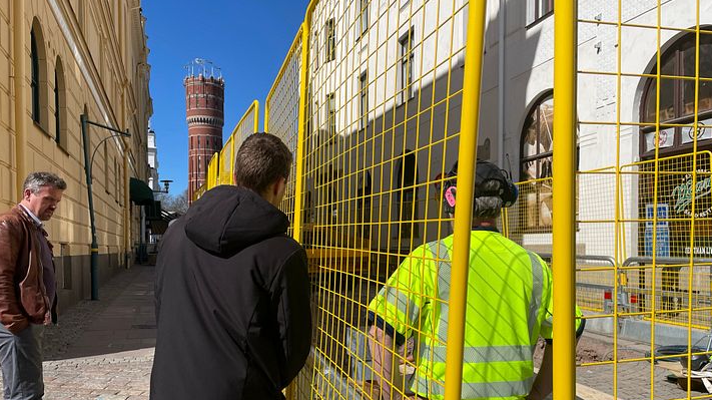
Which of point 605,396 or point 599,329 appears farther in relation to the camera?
point 599,329

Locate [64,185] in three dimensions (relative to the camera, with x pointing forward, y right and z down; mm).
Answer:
(3653, -2048, -99)

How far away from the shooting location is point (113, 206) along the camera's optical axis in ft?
64.3

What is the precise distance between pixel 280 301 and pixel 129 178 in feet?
87.6

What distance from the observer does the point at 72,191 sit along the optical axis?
11.4 meters

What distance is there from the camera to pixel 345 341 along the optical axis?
2.29m

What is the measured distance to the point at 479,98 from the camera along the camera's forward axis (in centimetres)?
130

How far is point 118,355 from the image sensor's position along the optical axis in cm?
669

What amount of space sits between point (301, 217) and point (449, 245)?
1463 millimetres

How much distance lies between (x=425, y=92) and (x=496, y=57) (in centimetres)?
1289

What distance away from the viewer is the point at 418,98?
1817 mm

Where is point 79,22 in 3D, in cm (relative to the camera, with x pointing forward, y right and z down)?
(1259, -668, -429)

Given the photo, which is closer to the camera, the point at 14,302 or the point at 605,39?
the point at 14,302

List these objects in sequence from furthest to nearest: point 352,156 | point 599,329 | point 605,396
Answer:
point 599,329 > point 605,396 > point 352,156

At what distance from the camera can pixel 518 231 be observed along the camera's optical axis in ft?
27.0

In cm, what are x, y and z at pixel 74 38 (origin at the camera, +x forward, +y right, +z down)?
(1198, -648, -371)

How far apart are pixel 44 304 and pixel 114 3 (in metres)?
20.7

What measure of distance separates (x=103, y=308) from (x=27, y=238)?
8377 mm

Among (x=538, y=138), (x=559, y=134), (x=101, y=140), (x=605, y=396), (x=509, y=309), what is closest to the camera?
(x=559, y=134)

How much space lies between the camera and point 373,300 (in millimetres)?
1874

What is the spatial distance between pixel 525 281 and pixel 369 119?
2.92 feet

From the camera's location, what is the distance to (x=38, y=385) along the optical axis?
3164 mm

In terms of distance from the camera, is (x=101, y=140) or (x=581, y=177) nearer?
(x=581, y=177)
